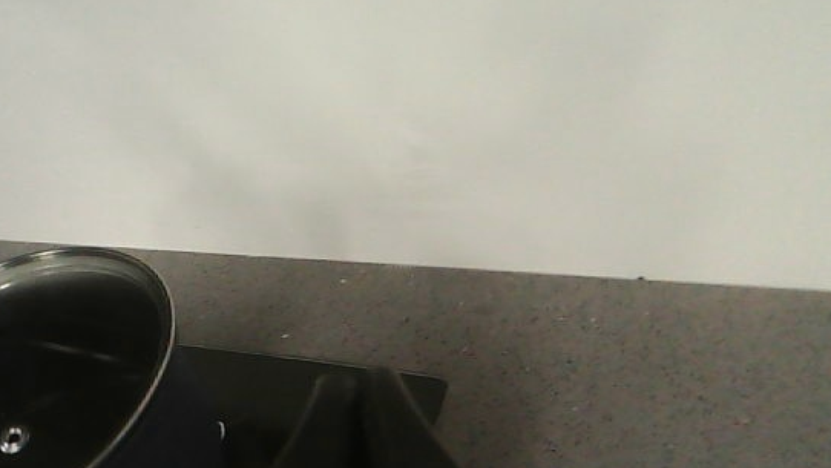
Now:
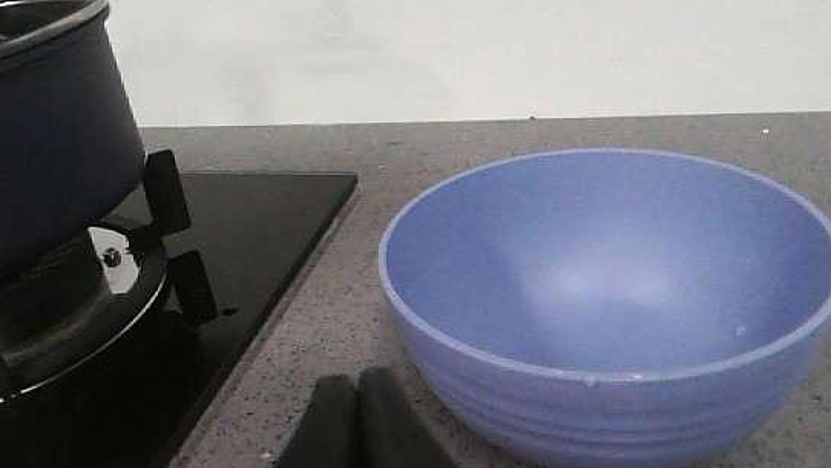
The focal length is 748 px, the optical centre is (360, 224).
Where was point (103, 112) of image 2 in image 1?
[176, 467]
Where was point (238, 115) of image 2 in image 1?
[310, 248]
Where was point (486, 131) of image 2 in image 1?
[588, 297]
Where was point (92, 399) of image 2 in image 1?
out of view
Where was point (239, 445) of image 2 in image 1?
out of view
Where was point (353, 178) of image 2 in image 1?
[443, 383]
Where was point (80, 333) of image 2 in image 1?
out of view
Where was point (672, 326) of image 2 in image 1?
out of view
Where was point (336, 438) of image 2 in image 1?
on the gripper
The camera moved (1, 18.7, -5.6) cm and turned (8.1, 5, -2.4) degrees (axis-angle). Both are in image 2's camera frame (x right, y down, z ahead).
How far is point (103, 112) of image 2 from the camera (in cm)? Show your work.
Same point in image 1: (176, 467)
Lens distortion: small
Corrected for the turn = (176, 467) rotated by (-8.1, -5, 2.4) degrees = (78, 589)
Disparity in y = 589 - 112 = 477 px
Pixels from centre = 589 - 224 = 365 px
Depth = (focal length * move down - pixels from centre * move ahead) / disparity = (748 * 18.7 - 365 * (-5.6)) / 477 = (13987.6 - (-2044)) / 477 = 16031.6 / 477 = 33.6 cm
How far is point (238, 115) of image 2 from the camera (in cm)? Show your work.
Same point in image 1: (310, 248)
Lens distortion: small
Corrected for the turn = (310, 248) rotated by (-8.1, -5, 2.4) degrees = (239, 352)
Disparity in y = 352 - 115 = 237 px
Pixels from centre = 352 - 224 = 128 px
Depth = (focal length * move down - pixels from centre * move ahead) / disparity = (748 * 18.7 - 128 * (-5.6)) / 237 = (13987.6 - (-716.8)) / 237 = 14704.4 / 237 = 62.0 cm
